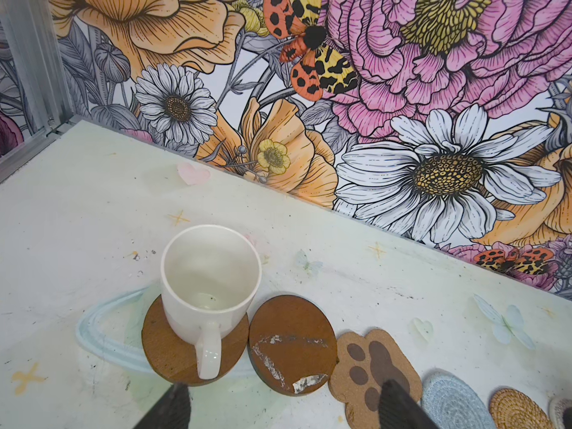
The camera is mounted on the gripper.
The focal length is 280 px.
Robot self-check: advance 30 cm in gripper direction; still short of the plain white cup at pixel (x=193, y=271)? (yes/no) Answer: no
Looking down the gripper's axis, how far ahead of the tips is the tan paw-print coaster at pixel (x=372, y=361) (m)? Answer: 0.187 m
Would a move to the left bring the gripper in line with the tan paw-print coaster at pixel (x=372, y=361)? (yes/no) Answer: no
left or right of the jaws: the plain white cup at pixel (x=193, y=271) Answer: left
